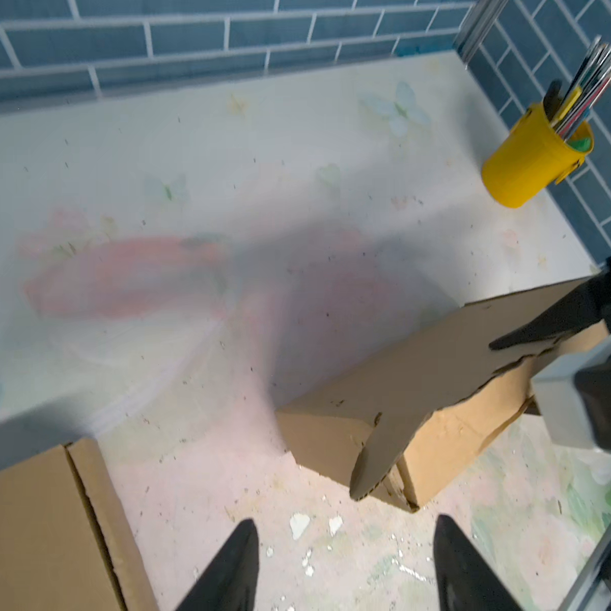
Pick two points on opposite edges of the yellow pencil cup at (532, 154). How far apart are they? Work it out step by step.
Real size ≈ 10.0 cm
Edges: (509, 135), (563, 179)
Apparent size = √((563 - 509)² + (179 - 135)²) = 70 px
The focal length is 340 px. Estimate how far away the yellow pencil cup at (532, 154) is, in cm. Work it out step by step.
Distance from the camera = focal length · real size / apparent size = 340 · 10.0 / 70 = 48.6 cm
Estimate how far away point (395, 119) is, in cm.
53.0
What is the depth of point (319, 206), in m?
0.431
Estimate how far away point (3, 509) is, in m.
0.213
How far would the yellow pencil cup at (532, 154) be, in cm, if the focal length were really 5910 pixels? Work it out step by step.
Distance from the camera = focal length · real size / apparent size = 5910 · 10.0 / 70 = 844.3 cm
